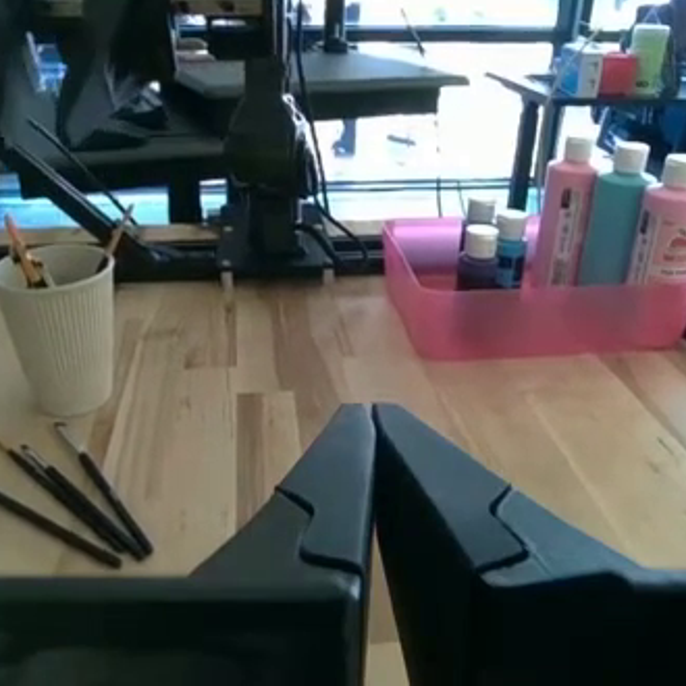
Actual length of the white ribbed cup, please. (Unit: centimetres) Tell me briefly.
About 12.6cm.
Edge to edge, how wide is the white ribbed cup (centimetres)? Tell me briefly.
It measures about 7.0cm.
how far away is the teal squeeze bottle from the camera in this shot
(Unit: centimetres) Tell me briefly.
Looks like 57.7cm.
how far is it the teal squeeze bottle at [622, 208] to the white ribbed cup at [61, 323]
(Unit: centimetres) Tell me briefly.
About 46.1cm apart.
